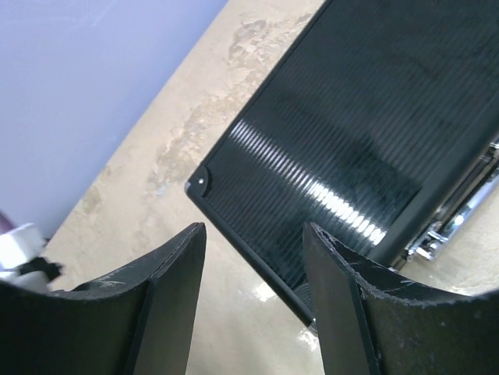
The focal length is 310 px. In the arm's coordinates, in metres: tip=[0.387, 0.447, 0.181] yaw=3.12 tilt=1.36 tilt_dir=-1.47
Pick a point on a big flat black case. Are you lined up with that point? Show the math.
Big flat black case: at (366, 117)
Where the gripper would land, going straight down: (319, 267)
Error right in the picture ≈ 0.052 m
Error up in the picture ≈ 0.112 m
Picture right, in the arm's axes = (cos(yaw), sin(yaw)) = (cos(3.12), sin(3.12)) = (-1.000, 0.022)
Picture up, in the arm's axes = (-sin(yaw), cos(yaw)) = (-0.022, -1.000)
Move = error right * picture right + error up * picture up = 0.052 * (-1.000, 0.022) + 0.112 * (-0.022, -1.000) = (-0.054, -0.111) m
Target = tip + move = (0.387, 0.447) + (-0.054, -0.111) = (0.333, 0.336) m
Length of the move = sqrt((-0.054)^2 + (-0.111)^2) = 0.123 m
Lined up (within 0.02 m)? 0.123 >= 0.02, so no
